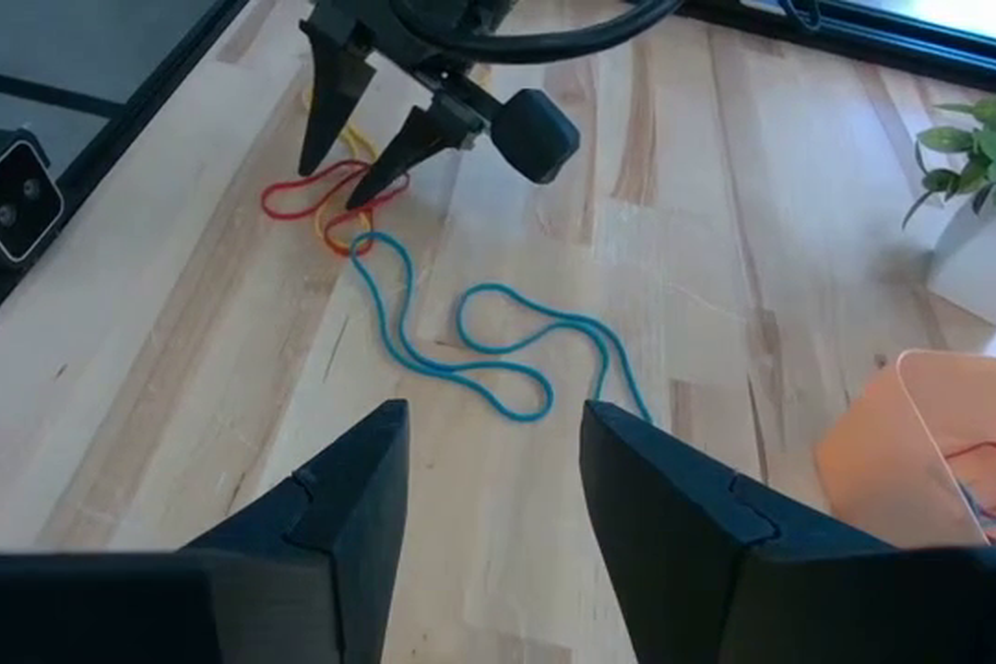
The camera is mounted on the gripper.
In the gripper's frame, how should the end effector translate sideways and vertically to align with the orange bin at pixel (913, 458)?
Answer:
0.170 m to the right and 0.073 m down
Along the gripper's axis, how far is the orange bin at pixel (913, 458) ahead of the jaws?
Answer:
0.103 m
